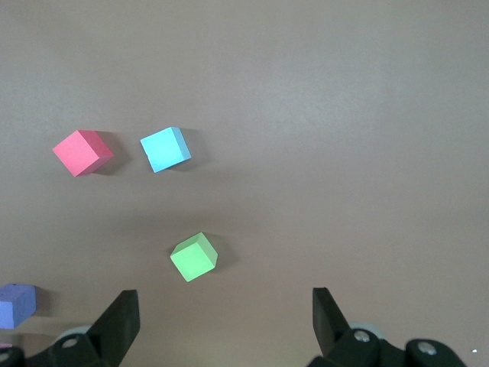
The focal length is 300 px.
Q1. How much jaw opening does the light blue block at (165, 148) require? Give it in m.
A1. Approximately 0.068 meters.

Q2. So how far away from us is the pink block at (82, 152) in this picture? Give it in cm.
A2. I'd estimate 50.3 centimeters.

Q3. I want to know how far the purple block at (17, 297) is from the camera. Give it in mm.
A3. Roughly 566 millimeters from the viewpoint.

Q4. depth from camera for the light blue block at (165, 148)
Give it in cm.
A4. I'd say 50.1 centimeters.

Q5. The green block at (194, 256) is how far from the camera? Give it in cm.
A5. It's about 53.2 centimeters away.

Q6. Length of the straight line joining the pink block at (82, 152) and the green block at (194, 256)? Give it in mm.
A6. It comes to 265 millimeters.

